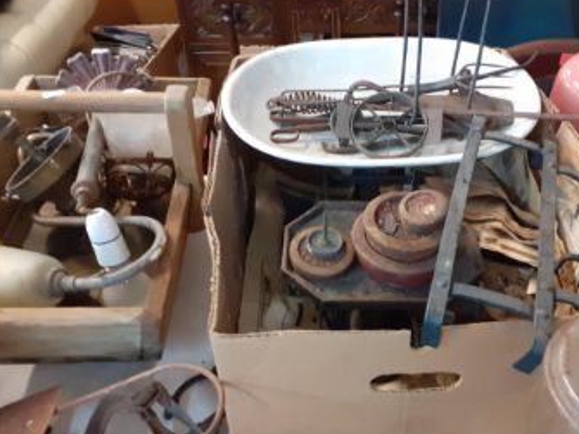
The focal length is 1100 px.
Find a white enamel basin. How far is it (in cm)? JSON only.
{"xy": [353, 70], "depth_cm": 136.9}
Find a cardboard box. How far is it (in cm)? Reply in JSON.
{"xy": [365, 357], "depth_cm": 100.9}
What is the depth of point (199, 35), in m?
2.045
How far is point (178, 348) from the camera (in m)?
1.245
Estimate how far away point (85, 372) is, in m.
1.221
